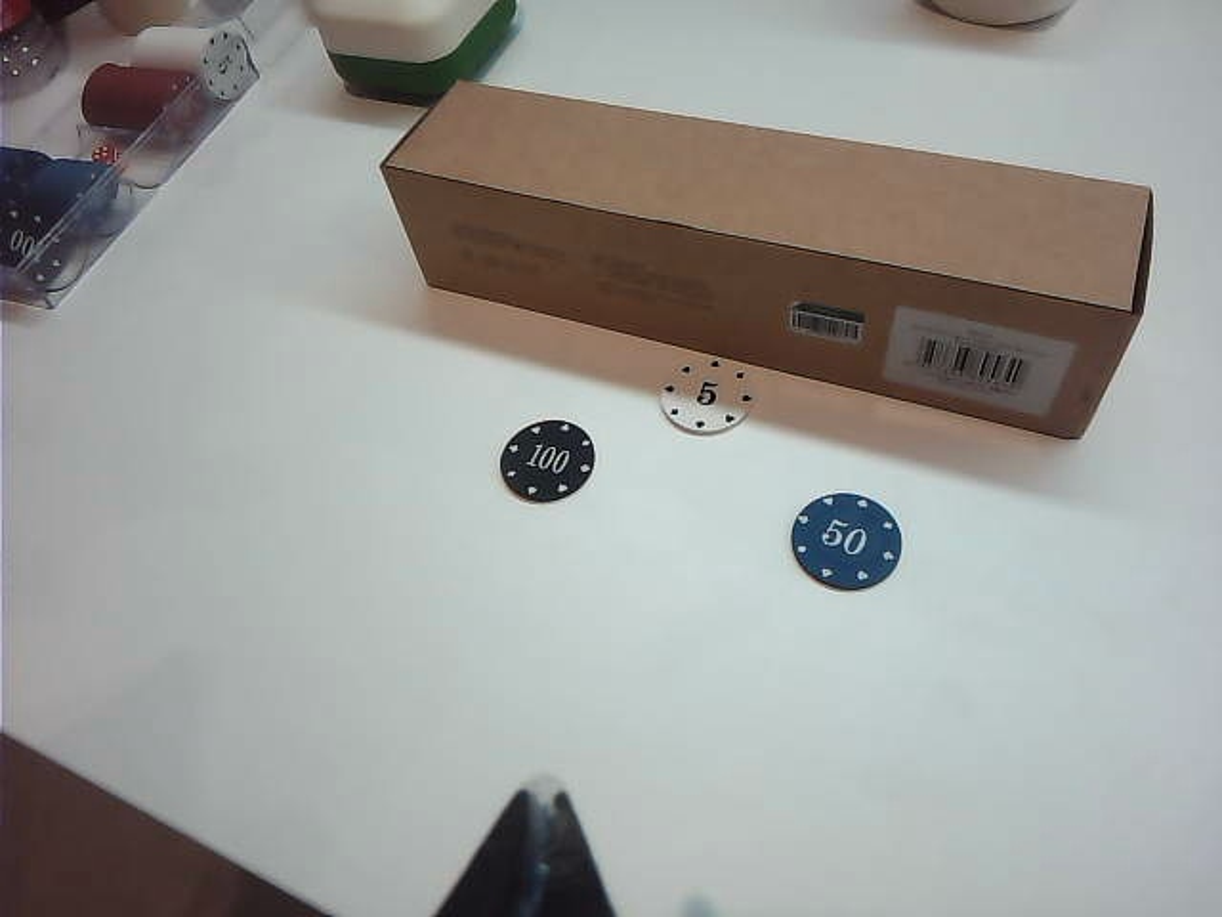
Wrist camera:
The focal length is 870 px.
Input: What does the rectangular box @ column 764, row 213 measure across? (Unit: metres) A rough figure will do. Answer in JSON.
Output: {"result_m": 0.09}
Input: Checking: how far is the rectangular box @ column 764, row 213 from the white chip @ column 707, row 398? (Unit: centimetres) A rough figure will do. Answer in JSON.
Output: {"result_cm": 8}
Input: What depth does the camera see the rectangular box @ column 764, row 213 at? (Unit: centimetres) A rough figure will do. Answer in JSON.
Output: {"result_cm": 32}
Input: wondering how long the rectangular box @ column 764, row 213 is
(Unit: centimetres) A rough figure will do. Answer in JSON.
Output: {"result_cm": 29}
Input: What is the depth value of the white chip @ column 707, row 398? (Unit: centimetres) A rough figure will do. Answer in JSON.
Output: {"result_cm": 36}
